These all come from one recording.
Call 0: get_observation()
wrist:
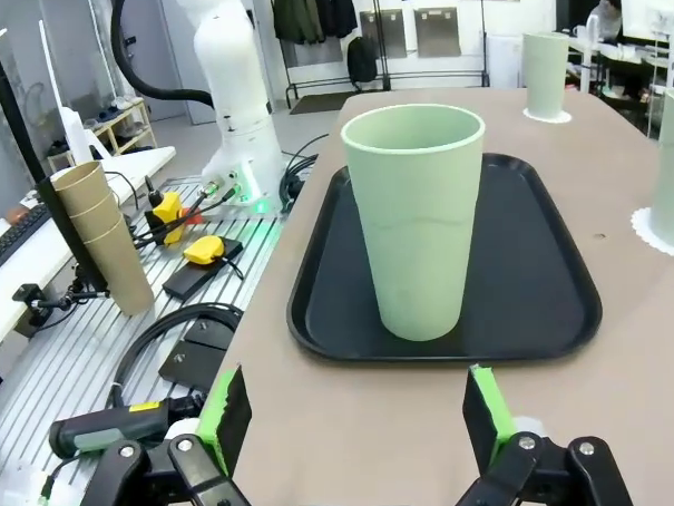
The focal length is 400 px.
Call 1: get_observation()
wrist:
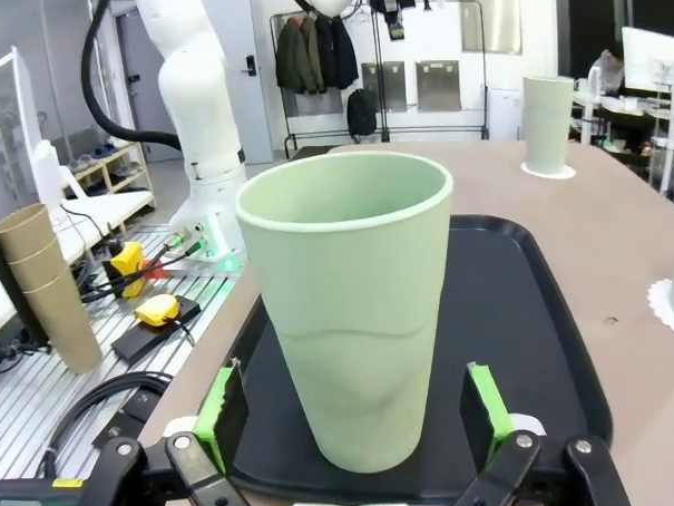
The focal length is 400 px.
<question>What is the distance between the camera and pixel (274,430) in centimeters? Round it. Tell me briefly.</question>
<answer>Along the camera's viewing axis, pixel (274,430) is 24 centimeters out.</answer>
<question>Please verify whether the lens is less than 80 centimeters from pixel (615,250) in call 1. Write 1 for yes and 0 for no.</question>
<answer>1</answer>
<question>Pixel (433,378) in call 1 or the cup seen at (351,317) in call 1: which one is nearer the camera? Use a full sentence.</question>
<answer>Measured from the camera, the closer of pixel (433,378) in call 1 and the cup seen at (351,317) in call 1 is the cup seen at (351,317) in call 1.</answer>
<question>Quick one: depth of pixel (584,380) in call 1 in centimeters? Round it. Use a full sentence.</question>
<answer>The z-distance from the camera to pixel (584,380) in call 1 is 23 centimeters.</answer>
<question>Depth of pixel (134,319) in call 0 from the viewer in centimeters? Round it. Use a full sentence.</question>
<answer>Seen from the camera, pixel (134,319) in call 0 lies at a depth of 60 centimeters.</answer>
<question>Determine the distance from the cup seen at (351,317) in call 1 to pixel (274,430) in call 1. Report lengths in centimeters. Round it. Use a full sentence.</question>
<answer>As the crow flies, the cup seen at (351,317) in call 1 to pixel (274,430) in call 1 is 15 centimeters.</answer>
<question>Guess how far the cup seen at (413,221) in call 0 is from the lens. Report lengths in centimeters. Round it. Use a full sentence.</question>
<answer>The cup seen at (413,221) in call 0 appears at a camera distance of 23 centimeters.</answer>
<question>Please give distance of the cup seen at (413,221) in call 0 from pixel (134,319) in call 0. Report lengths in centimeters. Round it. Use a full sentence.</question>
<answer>The cup seen at (413,221) in call 0 and pixel (134,319) in call 0 are 54 centimeters apart.</answer>
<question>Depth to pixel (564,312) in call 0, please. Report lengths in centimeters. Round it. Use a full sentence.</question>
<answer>Seen from the camera, pixel (564,312) in call 0 lies at a depth of 30 centimeters.</answer>
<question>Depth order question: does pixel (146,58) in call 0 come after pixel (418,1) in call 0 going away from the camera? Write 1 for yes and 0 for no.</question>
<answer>1</answer>
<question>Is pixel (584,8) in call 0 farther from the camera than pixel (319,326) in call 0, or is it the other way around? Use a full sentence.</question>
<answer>Looking at pixel (584,8) in call 0 and pixel (319,326) in call 0, the one further back is pixel (584,8) in call 0.</answer>
